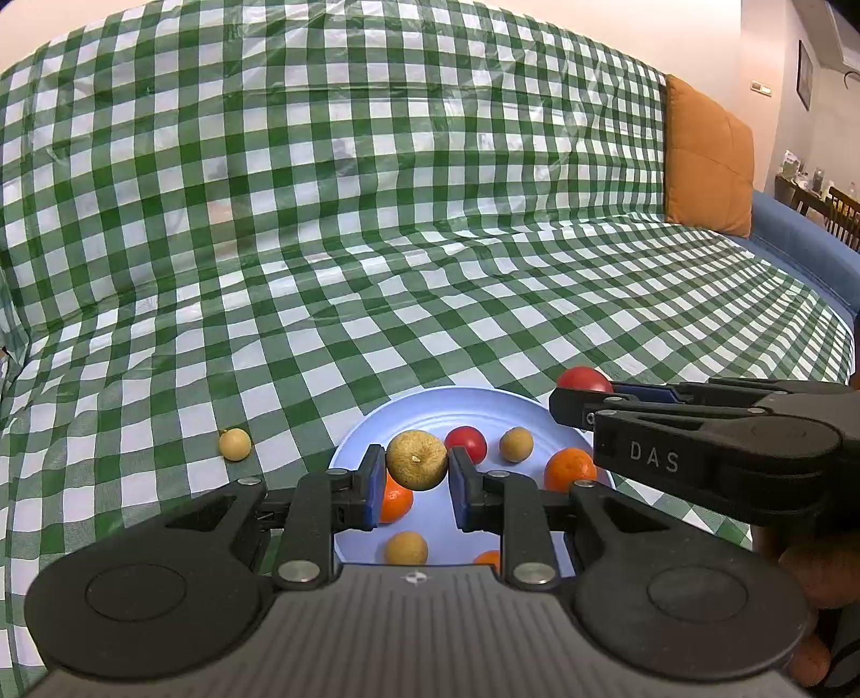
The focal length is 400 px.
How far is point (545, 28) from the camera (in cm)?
55.8
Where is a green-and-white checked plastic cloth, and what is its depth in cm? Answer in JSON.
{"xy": [430, 241], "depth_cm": 59.1}
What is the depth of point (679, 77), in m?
0.781
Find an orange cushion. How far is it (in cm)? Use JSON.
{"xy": [704, 156], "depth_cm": 79.5}
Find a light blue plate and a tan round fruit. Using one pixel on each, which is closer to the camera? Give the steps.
Light blue plate: at (365, 429), depth ≈ 29.2 cm
Tan round fruit: at (416, 460), depth ≈ 13.6 cm
Depths: 13.6 < 29.2
Closer to the camera: tan round fruit
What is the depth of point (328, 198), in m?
0.527
